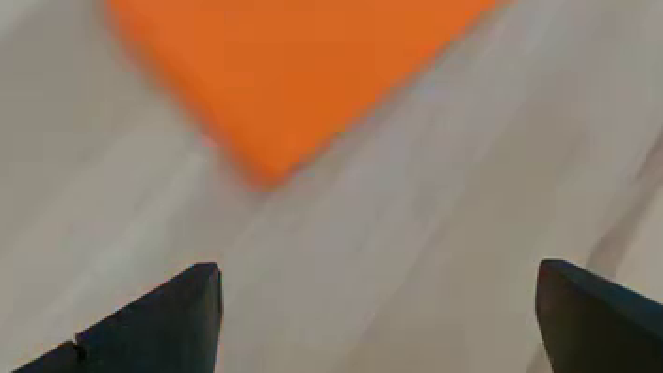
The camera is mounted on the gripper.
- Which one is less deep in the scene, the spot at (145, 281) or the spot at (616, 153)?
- the spot at (145, 281)
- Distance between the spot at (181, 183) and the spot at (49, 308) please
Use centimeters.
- 4.8cm
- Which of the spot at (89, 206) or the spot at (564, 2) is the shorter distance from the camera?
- the spot at (89, 206)
